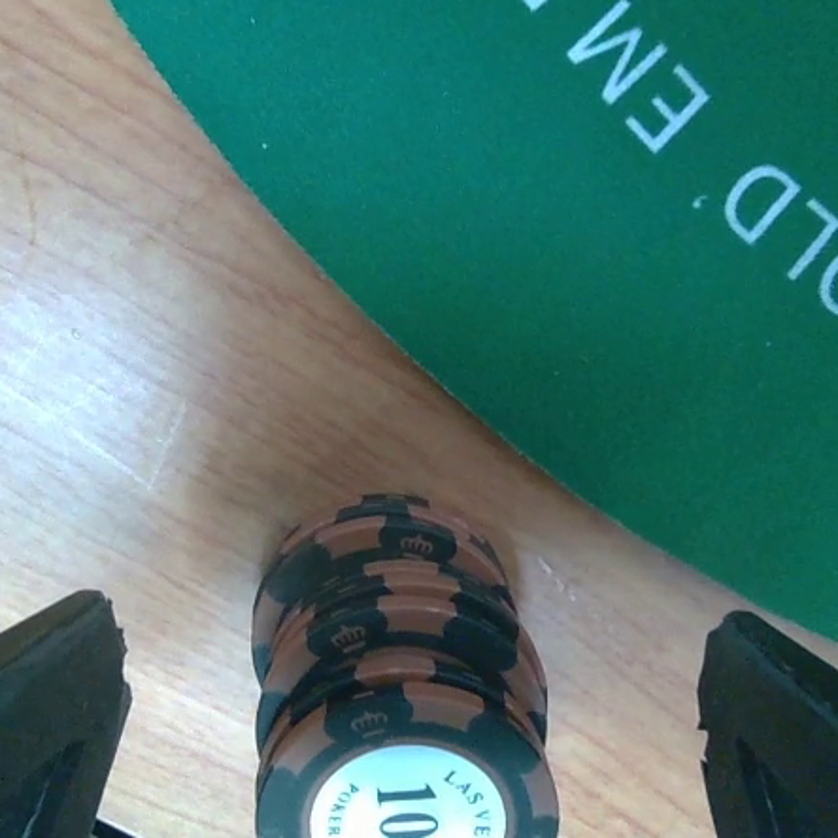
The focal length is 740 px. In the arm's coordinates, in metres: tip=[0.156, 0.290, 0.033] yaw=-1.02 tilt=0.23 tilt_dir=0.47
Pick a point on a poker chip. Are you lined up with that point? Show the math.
Poker chip: pixel (401, 710)
Going straight down, the gripper lands at: (420, 645)
Error right in the image ~ -0.002 m
Error up in the image ~ -0.001 m
Image right, in the arm's axes = (cos(yaw), sin(yaw)) = (cos(-1.02), sin(-1.02)) = (0.523, -0.852)
Image up, in the arm's axes = (-sin(yaw), cos(yaw)) = (0.852, 0.523)
Move = error right * image right + error up * image up = -0.002 * (0.523, -0.852) + (-0.001) * (0.852, 0.523) = (-0.002, 0.001) m
New position = tip + move = (0.156, 0.290) + (-0.002, 0.001) = (0.154, 0.291) m
Distance to move = sqrt((-0.002)**2 + 0.001**2) = 0.002 m
Lined up (within 0.02 m)? 0.002 < 0.02, so yes
